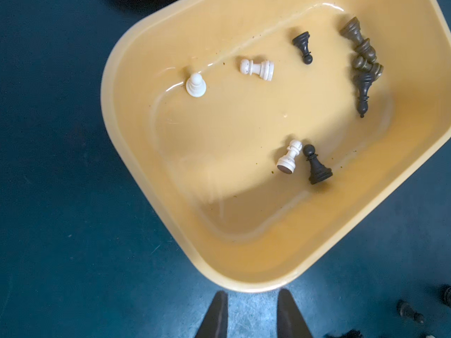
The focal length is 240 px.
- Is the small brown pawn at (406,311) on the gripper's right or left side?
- It's right for the small brown pawn at (406,311).
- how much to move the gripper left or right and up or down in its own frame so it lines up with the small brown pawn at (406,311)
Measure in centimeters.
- You'd move 15.5 cm to the right and 13.4 cm down.
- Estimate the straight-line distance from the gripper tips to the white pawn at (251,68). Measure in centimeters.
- Distance is 16.9 cm.
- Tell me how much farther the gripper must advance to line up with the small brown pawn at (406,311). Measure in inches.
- 3.6 in.
